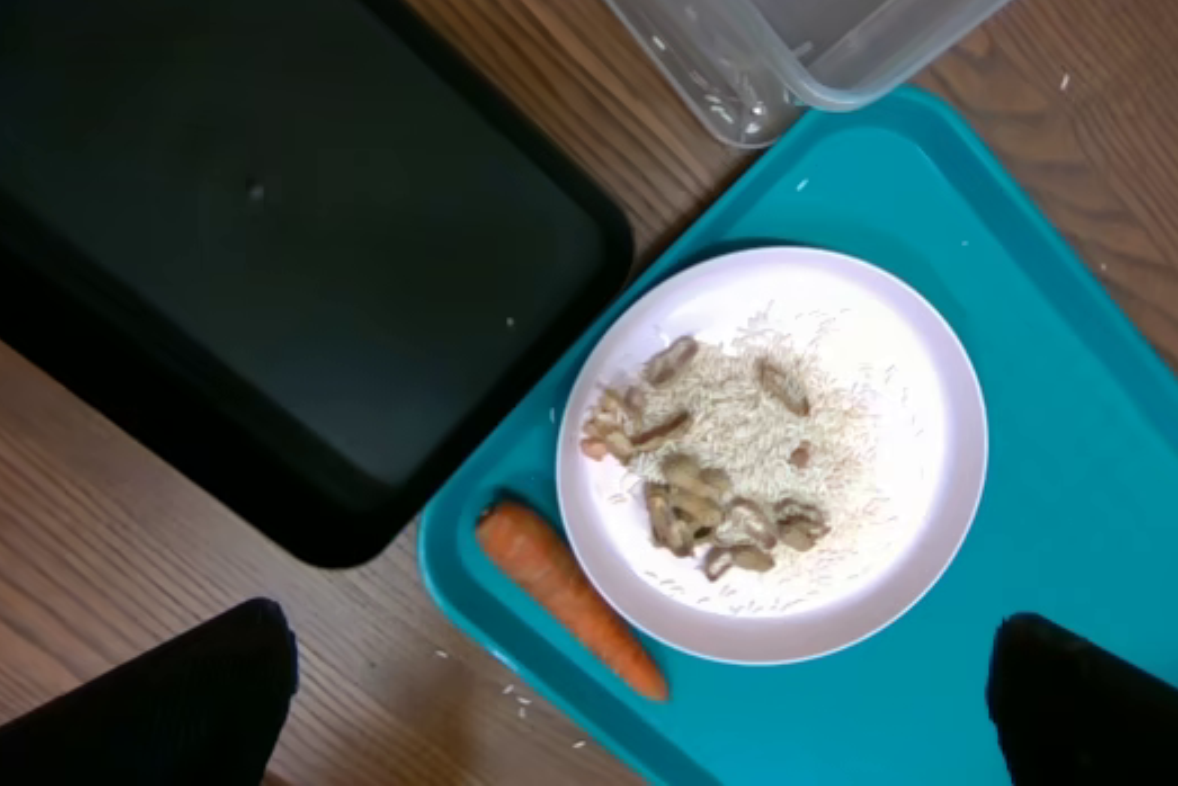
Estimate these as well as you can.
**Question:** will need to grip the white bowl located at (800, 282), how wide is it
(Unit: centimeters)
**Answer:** 18.7

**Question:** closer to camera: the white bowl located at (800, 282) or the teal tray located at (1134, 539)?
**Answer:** white bowl

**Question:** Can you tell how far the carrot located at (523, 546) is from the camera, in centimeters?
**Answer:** 30.7

